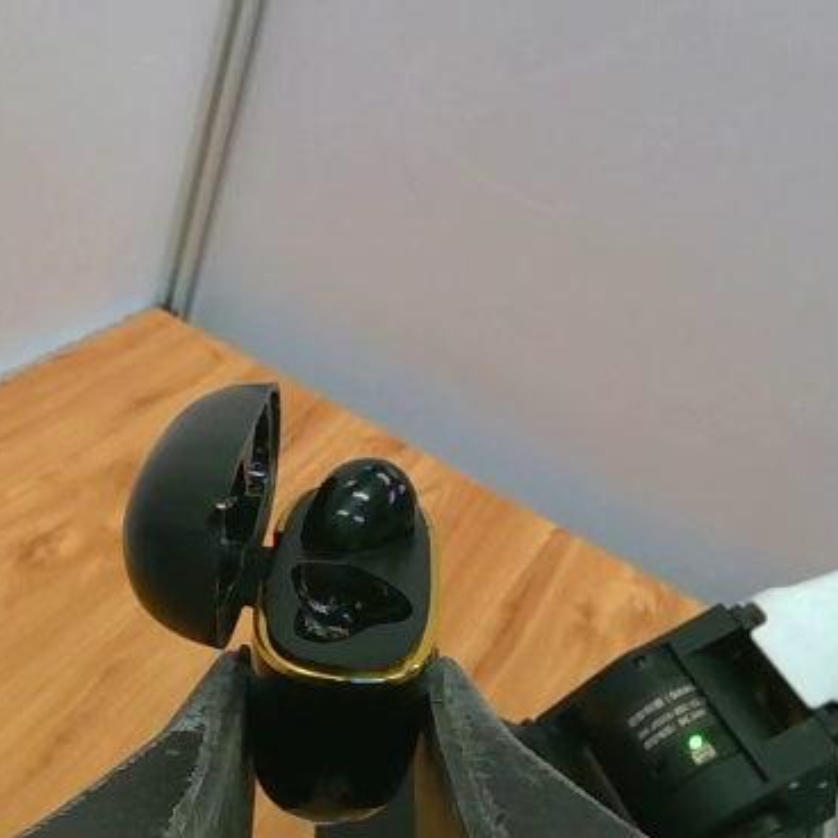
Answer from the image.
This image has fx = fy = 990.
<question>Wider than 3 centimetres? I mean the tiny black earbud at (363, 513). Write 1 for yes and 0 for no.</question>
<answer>0</answer>
